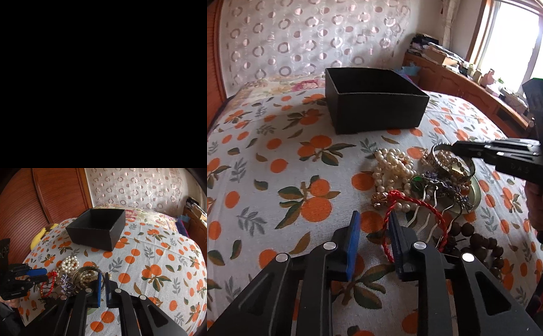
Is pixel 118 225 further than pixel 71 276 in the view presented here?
Yes

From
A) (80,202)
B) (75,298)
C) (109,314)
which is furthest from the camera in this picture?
(80,202)

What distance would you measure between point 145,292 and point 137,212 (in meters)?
1.135

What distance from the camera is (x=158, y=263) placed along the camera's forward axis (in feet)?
0.454

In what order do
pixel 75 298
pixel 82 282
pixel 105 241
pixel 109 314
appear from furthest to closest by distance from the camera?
1. pixel 105 241
2. pixel 82 282
3. pixel 109 314
4. pixel 75 298

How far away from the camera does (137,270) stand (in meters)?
0.140

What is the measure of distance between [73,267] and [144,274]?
5.68 inches

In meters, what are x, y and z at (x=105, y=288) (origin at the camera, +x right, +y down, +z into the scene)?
(0.003, 0.039, 0.087)

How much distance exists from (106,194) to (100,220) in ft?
6.608

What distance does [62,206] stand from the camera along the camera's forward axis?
776 millimetres

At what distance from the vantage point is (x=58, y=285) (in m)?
0.144

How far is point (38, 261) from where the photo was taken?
209 mm

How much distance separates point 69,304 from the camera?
0.209ft

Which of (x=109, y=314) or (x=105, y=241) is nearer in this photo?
(x=109, y=314)

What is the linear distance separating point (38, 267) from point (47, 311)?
216 millimetres

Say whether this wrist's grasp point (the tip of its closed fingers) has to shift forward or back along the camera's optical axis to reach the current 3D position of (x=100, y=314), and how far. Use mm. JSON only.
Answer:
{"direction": "back", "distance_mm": 28}

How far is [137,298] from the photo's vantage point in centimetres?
7.0

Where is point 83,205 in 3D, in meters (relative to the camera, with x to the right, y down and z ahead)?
(-0.319, -0.816, 1.108)

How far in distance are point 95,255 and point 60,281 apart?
97 millimetres

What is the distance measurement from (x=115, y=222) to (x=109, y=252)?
2.65 inches

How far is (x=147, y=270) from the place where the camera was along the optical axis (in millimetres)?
135

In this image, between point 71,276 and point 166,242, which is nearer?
point 71,276

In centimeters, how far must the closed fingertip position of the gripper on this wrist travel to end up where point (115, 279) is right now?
2.3

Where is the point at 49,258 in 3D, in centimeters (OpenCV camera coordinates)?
(-16.3, 1.1, 20.4)

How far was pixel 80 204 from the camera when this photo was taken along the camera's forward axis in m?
1.045

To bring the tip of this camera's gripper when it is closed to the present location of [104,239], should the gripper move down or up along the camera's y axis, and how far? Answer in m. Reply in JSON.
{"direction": "up", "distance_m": 0.068}

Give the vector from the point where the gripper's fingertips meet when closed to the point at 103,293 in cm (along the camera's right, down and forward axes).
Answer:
(0.0, 2.9, -0.6)
